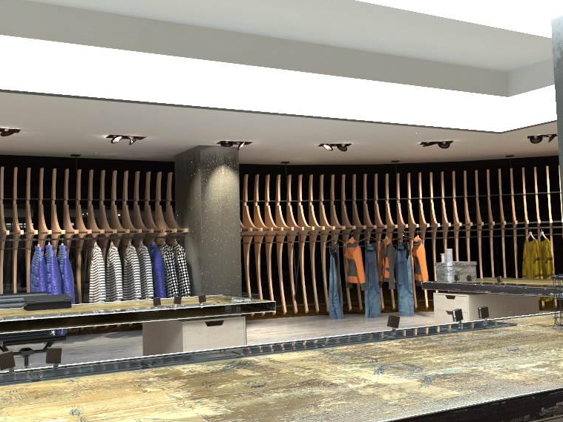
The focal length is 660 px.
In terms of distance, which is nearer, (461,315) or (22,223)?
(461,315)

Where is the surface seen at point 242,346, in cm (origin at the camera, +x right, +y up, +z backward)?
(-18, -64, -311)

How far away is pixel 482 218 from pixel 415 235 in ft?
11.8

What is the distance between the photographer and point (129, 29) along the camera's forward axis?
14.2 ft

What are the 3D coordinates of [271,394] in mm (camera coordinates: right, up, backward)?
(-31, -584, -2109)

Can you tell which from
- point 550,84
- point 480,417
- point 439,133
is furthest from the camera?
point 439,133

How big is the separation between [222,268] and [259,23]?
5.77 metres

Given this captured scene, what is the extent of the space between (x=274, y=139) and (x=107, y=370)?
23.3 ft

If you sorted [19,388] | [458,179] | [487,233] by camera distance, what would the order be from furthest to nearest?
[487,233] > [458,179] > [19,388]

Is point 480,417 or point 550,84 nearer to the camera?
point 480,417

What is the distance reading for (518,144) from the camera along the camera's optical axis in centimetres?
1057

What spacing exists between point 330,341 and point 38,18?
105 inches

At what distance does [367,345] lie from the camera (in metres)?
3.06

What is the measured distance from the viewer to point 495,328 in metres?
3.54

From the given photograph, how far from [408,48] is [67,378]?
380cm

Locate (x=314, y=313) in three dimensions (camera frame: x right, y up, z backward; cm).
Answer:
(61, -190, -1225)

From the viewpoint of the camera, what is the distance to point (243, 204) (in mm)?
11582

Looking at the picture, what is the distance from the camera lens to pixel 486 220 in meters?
22.6

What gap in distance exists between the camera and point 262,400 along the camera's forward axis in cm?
203

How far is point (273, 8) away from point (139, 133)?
4786 millimetres

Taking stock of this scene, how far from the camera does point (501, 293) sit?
6.88 m

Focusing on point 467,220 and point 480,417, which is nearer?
point 480,417

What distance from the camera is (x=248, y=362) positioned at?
8.92ft
